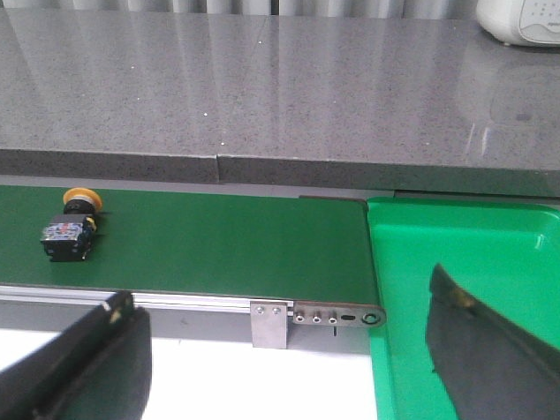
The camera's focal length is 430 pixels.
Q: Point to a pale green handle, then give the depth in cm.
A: not in view
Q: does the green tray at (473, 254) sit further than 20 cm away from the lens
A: yes
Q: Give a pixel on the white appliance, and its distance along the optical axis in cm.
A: (522, 19), 78.0 cm
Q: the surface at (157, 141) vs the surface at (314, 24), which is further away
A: the surface at (314, 24)
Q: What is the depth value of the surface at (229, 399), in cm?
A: 39.2 cm
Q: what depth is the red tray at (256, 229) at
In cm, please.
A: not in the image
